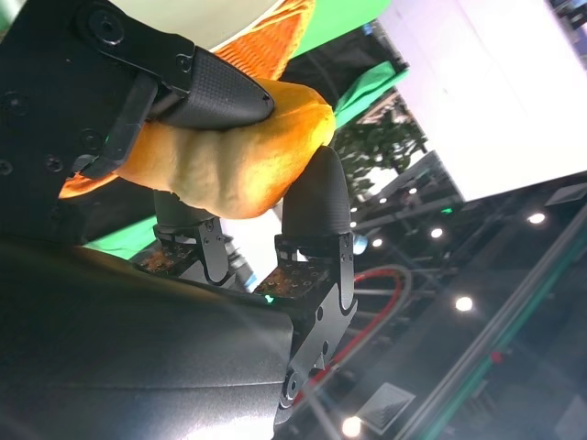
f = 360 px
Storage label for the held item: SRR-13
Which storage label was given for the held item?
The held item's storage label is SRR-13.
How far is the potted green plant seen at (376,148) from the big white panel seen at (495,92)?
Around 2.16 m
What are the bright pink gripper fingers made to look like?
The fingers are black, not pink.
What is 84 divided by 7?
12
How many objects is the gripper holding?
Just one
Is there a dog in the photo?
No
